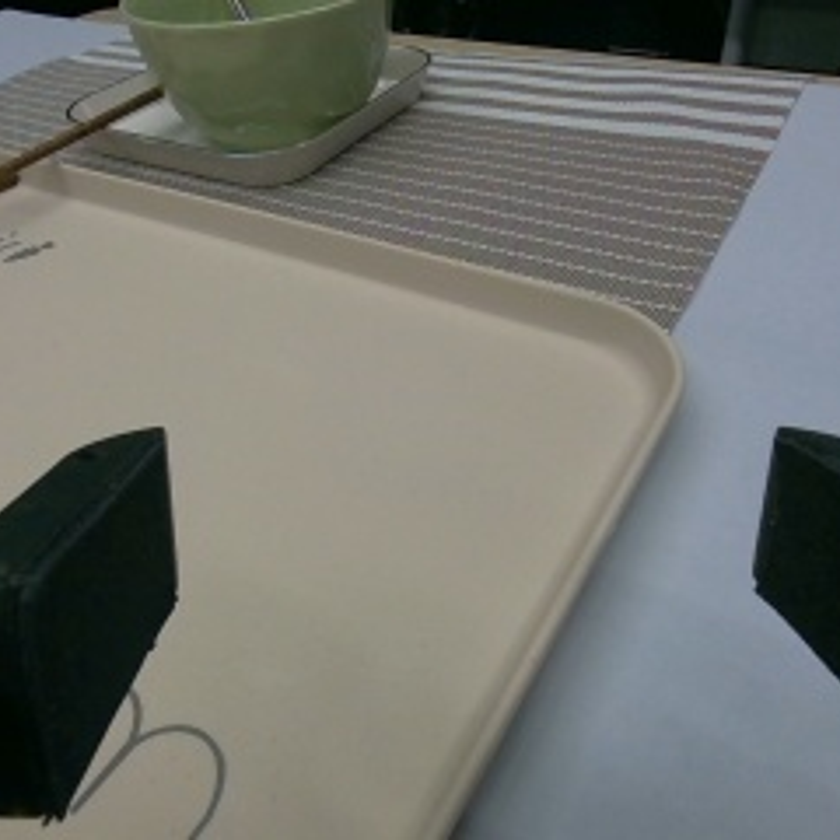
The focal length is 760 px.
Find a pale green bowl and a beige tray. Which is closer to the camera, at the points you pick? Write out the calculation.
Pale green bowl: pixel (264, 78), depth ~ 30.9 cm
Beige tray: pixel (411, 404), depth ~ 21.7 cm
Compare the depths: 21.7 < 30.9
Answer: beige tray
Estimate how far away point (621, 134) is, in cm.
34.4
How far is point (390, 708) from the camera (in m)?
0.150
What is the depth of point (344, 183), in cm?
32.8
